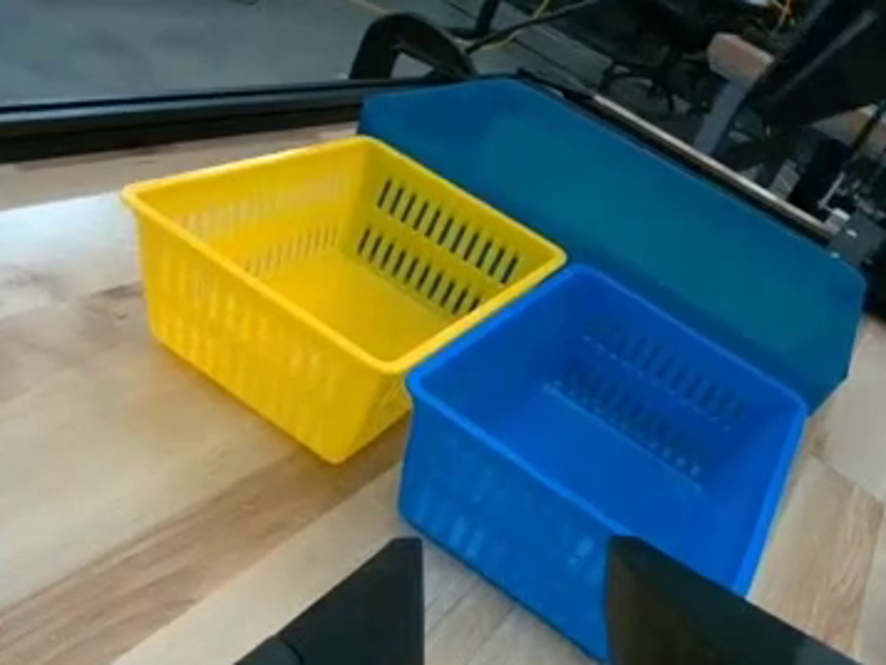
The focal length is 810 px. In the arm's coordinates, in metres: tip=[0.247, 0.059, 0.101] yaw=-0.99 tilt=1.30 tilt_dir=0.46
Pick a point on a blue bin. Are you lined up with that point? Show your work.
Blue bin: pixel (601, 430)
Going straight down, the gripper lands: below the image
Error right in the image ≈ 0.101 m
Error up in the image ≈ 0.211 m
Image right, in the arm's axes = (cos(yaw), sin(yaw)) = (cos(-0.99), sin(-0.99)) = (0.549, -0.836)
Image up, in the arm's axes = (-sin(yaw), cos(yaw)) = (0.836, 0.549)
Move = error right × image right + error up × image up = 0.101 × (0.549, -0.836) + 0.211 × (0.836, 0.549) = (0.232, 0.031) m
Target = tip + move = (0.247, 0.059) + (0.232, 0.031) = (0.479, 0.090) m
Length of the move = √(0.232² + 0.031²) = 0.234 m
Lined up (within 0.02 m)? 0.234 ≥ 0.02, so no
